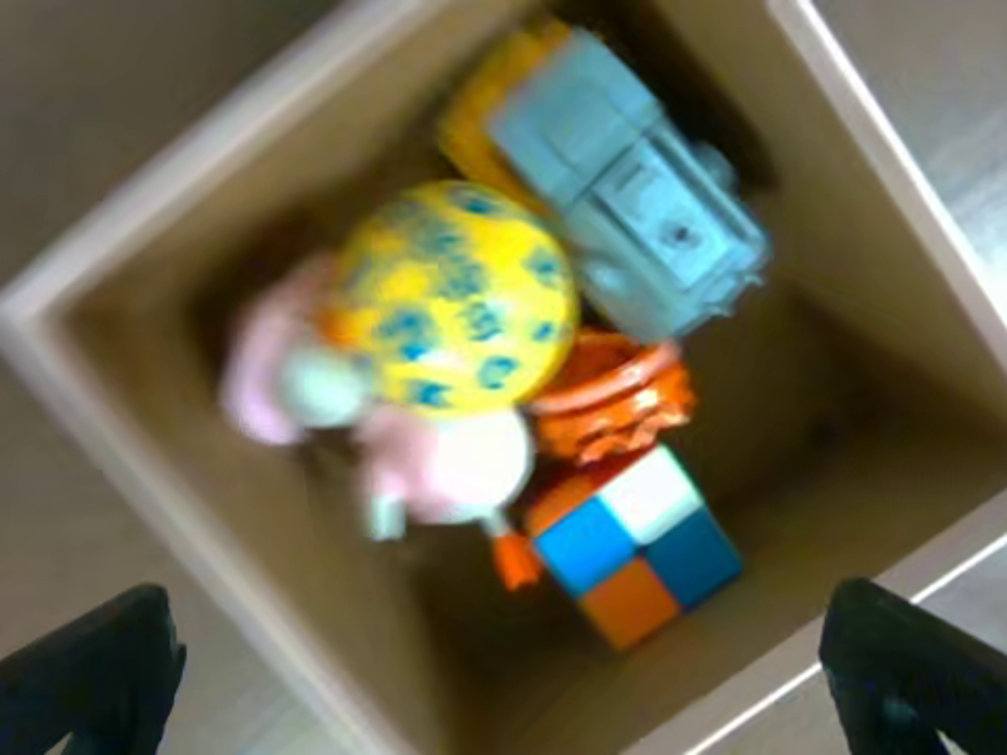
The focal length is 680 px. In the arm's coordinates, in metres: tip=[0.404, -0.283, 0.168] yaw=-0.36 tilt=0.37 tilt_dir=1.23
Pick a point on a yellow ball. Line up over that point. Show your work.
Yellow ball: pixel (452, 307)
Spot straight below the gripper: (511, 447)
Offset right in the image: about -0.015 m
Offset up in the image: about 0.045 m
Image right, in the arm's axes = (cos(yaw), sin(yaw)) = (cos(-0.36), sin(-0.36)) = (0.936, -0.352)
Image up, in the arm's axes = (-sin(yaw), cos(yaw)) = (0.352, 0.936)
Move = offset right * image right + offset up * image up = -0.015 * (0.936, -0.352) + 0.045 * (0.352, 0.936) = (0.002, 0.047) m
New position = tip + move = (0.404, -0.283) + (0.002, 0.047) = (0.406, -0.236) m
Length of the move = sqrt(0.002^2 + 0.047^2) = 0.047 m
Lined up to begin with (within 0.02 m)? 0.047 >= 0.02, so no
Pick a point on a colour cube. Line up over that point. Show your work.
Colour cube: pixel (634, 546)
Spot straight below the gripper: (511, 447)
Offset right in the image: about 0.039 m
Offset up in the image: about -0.029 m
Image right, in the arm's axes = (cos(yaw), sin(yaw)) = (cos(-0.36), sin(-0.36)) = (0.936, -0.352)
Image up, in the arm's axes = (-sin(yaw), cos(yaw)) = (0.352, 0.936)
Move = offset right * image right + offset up * image up = 0.039 * (0.936, -0.352) + (-0.029) * (0.352, 0.936) = (0.026, -0.041) m
New position = tip + move = (0.404, -0.283) + (0.026, -0.041) = (0.430, -0.324) m
Length of the move = sqrt(0.026^2 + (-0.041)^2) = 0.049 m
Lined up to begin with (within 0.02 m)? 0.049 >= 0.02, so no
